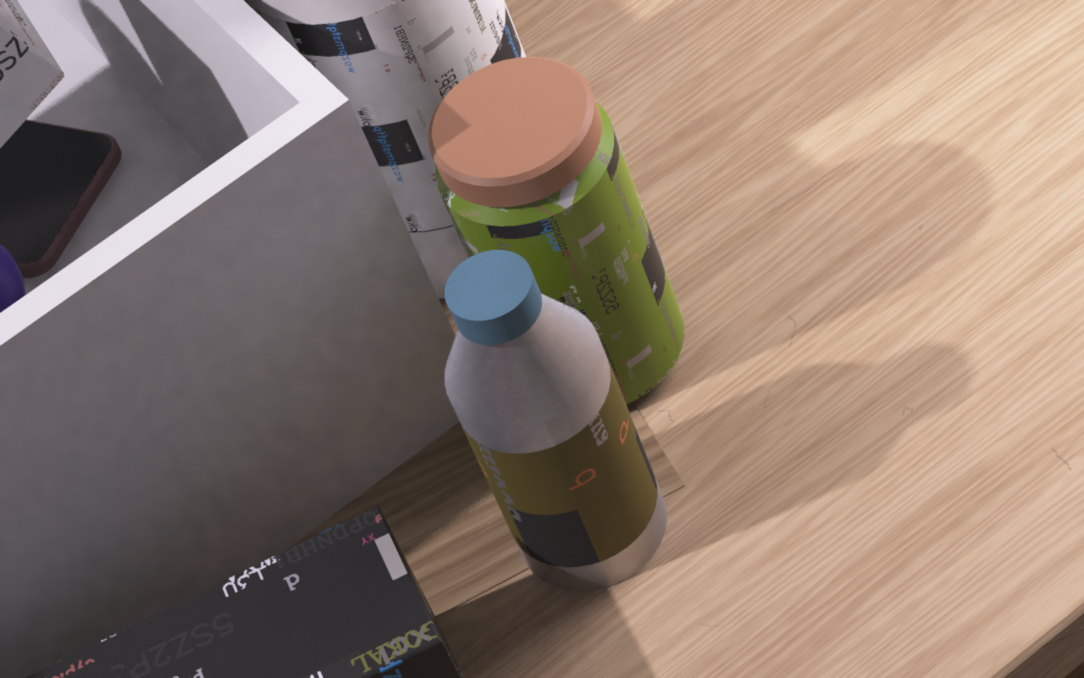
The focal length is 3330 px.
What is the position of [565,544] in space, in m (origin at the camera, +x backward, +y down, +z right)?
(-1.163, 0.072, 0.008)

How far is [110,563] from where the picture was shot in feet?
3.881

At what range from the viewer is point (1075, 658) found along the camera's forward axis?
1140 millimetres

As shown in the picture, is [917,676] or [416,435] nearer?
[917,676]

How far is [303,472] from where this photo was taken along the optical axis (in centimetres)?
121.5

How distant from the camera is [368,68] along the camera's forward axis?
1190 millimetres

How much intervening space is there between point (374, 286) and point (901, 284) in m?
0.200

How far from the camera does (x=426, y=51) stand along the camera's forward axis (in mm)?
1192

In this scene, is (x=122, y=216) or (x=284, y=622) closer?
(x=284, y=622)

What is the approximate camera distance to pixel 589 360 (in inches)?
43.97

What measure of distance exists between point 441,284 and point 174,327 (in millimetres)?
171

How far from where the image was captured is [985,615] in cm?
113.5

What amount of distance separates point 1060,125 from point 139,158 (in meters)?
0.381

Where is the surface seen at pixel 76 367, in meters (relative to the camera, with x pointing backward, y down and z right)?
(-1.121, 0.010, -0.157)

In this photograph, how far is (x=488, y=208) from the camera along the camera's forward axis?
114.9cm

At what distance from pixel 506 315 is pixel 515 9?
1.049ft

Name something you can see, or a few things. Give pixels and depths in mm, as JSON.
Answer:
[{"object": "jar", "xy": [558, 206], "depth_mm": 1145}]

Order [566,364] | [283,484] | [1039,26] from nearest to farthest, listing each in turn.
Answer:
[566,364]
[283,484]
[1039,26]
